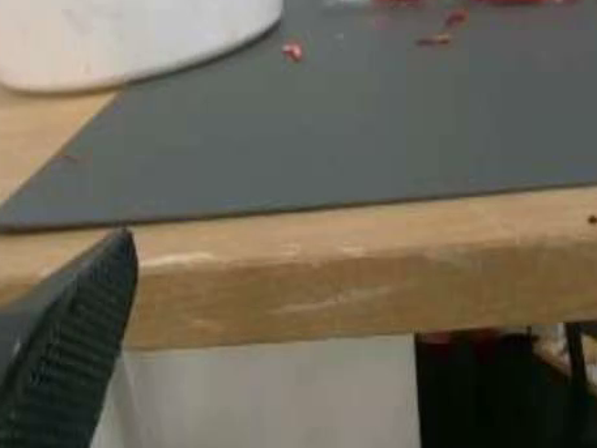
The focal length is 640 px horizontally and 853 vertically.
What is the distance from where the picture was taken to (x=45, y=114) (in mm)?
355

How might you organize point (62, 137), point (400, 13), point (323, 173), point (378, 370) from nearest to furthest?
1. point (323, 173)
2. point (62, 137)
3. point (400, 13)
4. point (378, 370)

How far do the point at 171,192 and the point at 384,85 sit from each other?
11.5 centimetres

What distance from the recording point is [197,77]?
14.40 inches

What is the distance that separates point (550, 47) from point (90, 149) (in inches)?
9.04

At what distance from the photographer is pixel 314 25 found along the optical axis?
425 millimetres

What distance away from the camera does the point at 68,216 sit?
0.803 feet

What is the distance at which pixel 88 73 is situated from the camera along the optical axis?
1.193 feet

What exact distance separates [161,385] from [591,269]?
3.215 ft

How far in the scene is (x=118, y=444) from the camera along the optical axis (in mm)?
1013

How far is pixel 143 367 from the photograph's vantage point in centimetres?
108.4

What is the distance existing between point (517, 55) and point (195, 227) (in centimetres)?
18.2

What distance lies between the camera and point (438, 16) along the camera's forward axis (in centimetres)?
39.3

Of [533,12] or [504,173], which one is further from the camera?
[533,12]

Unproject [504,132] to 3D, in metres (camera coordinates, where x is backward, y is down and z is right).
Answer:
(-0.244, -0.027, 0.081)

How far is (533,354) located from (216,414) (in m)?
0.663

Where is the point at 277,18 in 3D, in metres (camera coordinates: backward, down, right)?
(-0.430, -0.105, -0.014)

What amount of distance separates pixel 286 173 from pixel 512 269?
0.305 ft

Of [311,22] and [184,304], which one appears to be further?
[311,22]

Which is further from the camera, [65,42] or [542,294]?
[65,42]

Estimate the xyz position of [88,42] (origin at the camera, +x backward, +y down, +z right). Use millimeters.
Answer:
(-355, -76, -116)

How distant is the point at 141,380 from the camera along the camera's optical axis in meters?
1.092

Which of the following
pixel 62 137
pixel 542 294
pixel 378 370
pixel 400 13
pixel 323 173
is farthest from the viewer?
pixel 378 370
